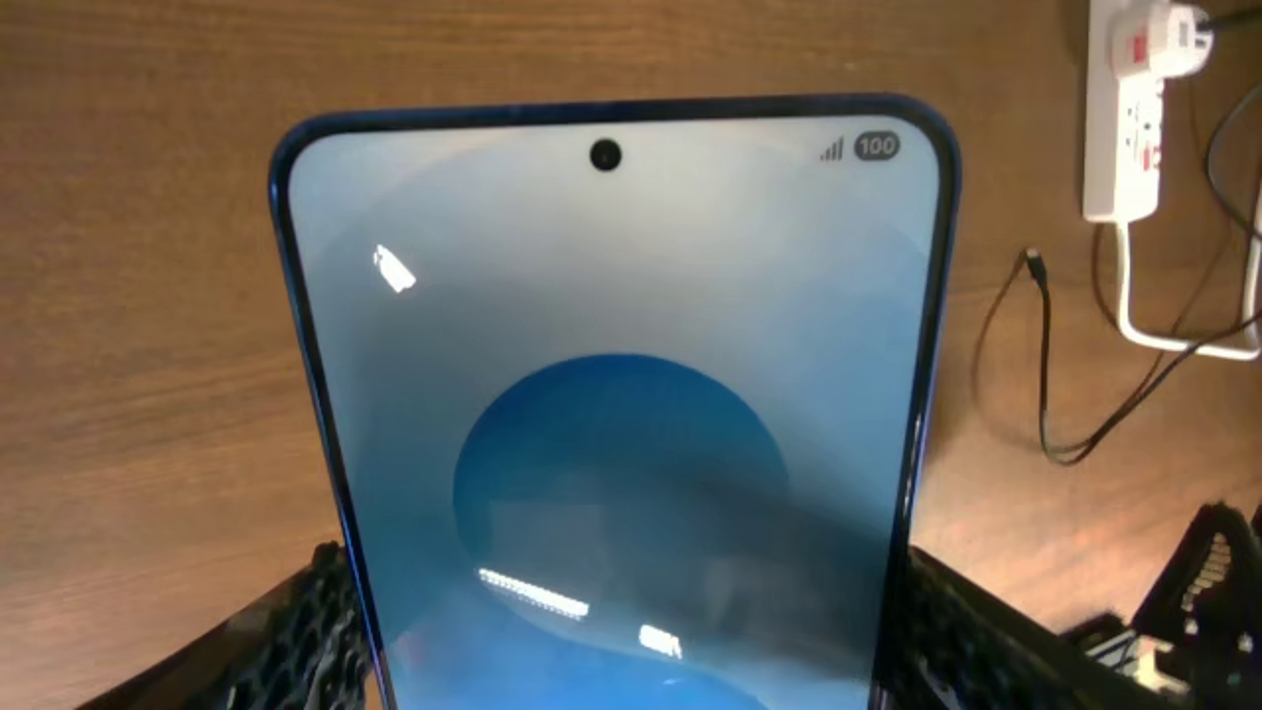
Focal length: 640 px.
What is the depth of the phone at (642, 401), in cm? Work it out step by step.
Physical size ≈ 7.6 cm
Opposite edges: (314, 401), (927, 401)
Size in the image = 927 − 314 = 613 px
Distance from the camera = focal length × physical size ÷ size in the image = 640 × 7.6 ÷ 613 = 7.9 cm
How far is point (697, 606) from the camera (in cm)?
8.9
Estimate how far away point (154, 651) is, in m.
0.293
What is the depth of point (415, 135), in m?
0.070
